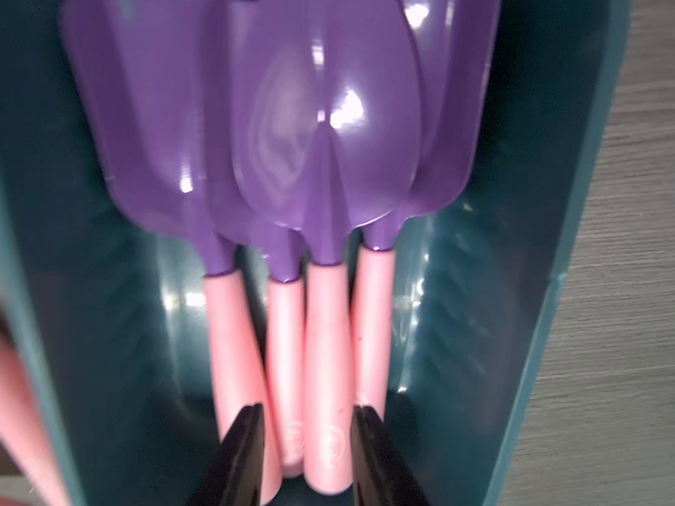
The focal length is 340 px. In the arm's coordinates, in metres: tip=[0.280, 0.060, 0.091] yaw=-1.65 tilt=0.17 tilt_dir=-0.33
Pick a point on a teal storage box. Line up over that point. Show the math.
Teal storage box: pixel (104, 289)
Going straight down, the gripper lands at: (311, 316)
Error right in the picture: about -0.081 m
Error up in the picture: about 0.014 m
Picture right, in the arm's axes = (cos(yaw), sin(yaw)) = (cos(-1.65), sin(-1.65)) = (-0.079, -0.997)
Picture up, in the arm's axes = (-sin(yaw), cos(yaw)) = (0.997, -0.079)
Move = error right * picture right + error up * picture up = -0.081 * (-0.079, -0.997) + 0.014 * (0.997, -0.079) = (0.020, 0.080) m
Target = tip + move = (0.280, 0.060) + (0.020, 0.080) = (0.300, 0.140) m
Distance to move = sqrt(0.020^2 + 0.080^2) = 0.082 m
Lined up before the move (within 0.02 m)? 0.082 >= 0.02, so no
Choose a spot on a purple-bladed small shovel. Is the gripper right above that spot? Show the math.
Purple-bladed small shovel: pixel (327, 82)
Going straight down, the gripper lands at: (311, 316)
Error right in the picture: about 0.004 m
Error up in the picture: about 0.086 m
Picture right, in the arm's axes = (cos(yaw), sin(yaw)) = (cos(-1.65), sin(-1.65)) = (-0.079, -0.997)
Picture up, in the arm's axes = (-sin(yaw), cos(yaw)) = (0.997, -0.079)
Move = error right * picture right + error up * picture up = 0.004 * (-0.079, -0.997) + 0.086 * (0.997, -0.079) = (0.085, -0.011) m
Target = tip + move = (0.280, 0.060) + (0.085, -0.011) = (0.365, 0.049) m
Distance to move = sqrt(0.085^2 + (-0.011)^2) = 0.086 m
Lined up (within 0.02 m)? 0.086 >= 0.02, so no
